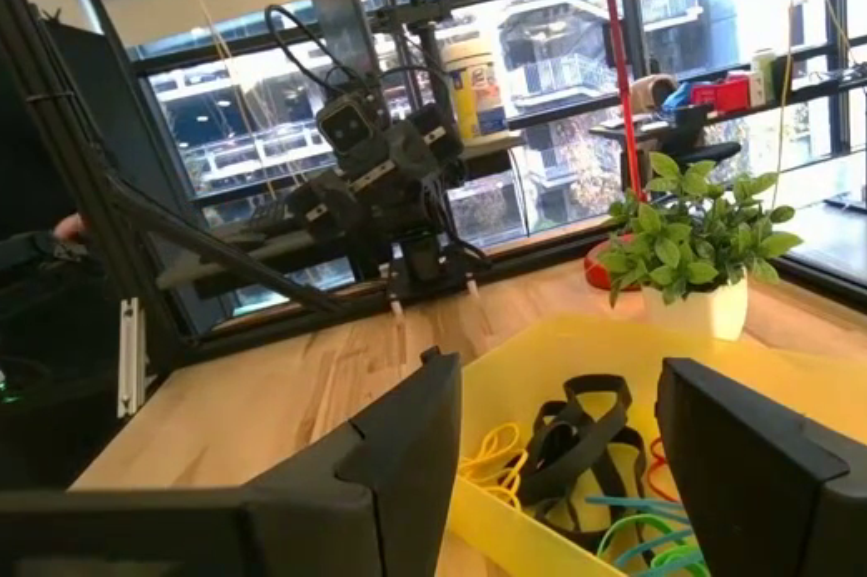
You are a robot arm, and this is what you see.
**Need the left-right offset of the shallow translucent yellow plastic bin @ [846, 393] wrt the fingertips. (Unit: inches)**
From here, 7.3 inches to the right.

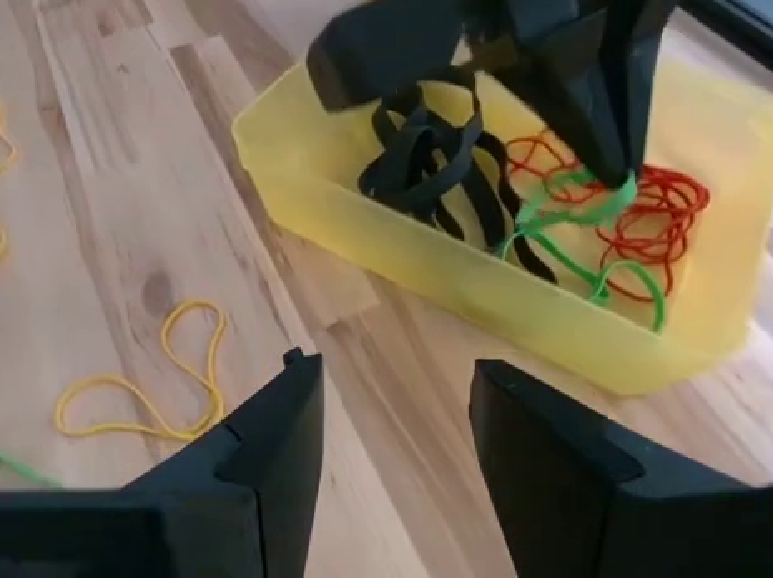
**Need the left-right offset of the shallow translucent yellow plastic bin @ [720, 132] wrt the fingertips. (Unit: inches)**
From here, 8.5 inches to the right.

